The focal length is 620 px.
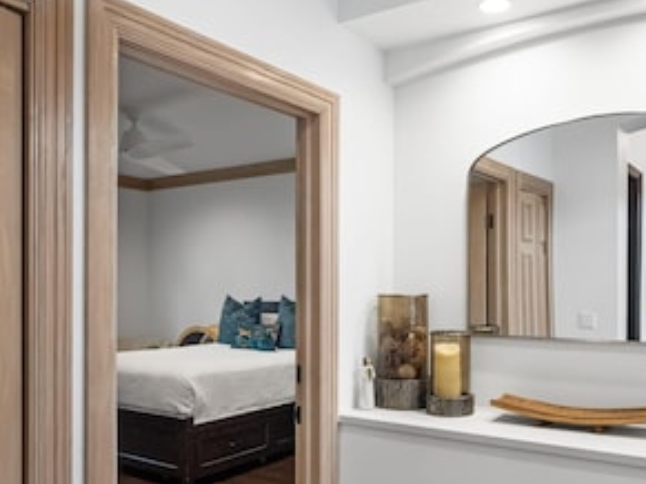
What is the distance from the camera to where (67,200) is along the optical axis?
153 cm

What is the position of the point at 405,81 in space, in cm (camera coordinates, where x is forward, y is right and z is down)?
(261, 36, -66)

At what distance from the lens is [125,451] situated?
454 cm

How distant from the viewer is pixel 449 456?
77.8 inches

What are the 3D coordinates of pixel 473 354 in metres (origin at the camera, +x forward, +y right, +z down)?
(2.35, 0.60, 0.44)

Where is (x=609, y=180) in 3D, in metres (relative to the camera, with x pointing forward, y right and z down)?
(2.07, 0.99, -0.21)

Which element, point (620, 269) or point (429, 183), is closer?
point (620, 269)

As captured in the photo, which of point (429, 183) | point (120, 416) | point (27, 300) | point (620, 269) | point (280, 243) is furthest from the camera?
point (280, 243)

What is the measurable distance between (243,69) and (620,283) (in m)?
1.41

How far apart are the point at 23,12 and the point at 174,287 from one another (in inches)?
223

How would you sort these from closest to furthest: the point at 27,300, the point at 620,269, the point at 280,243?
the point at 27,300
the point at 620,269
the point at 280,243

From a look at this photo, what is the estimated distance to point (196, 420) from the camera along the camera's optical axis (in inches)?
164

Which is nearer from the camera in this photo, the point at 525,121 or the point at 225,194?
the point at 525,121

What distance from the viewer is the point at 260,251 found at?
20.3ft

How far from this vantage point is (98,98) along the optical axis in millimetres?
1612

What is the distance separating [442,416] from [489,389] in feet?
0.87

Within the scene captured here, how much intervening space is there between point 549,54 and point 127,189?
5733mm

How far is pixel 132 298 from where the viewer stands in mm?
7215

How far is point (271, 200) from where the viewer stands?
616cm

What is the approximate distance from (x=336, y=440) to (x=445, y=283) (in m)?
0.74

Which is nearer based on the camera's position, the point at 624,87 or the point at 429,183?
the point at 624,87

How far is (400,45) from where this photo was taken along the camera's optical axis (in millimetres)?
2588

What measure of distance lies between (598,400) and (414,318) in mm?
733
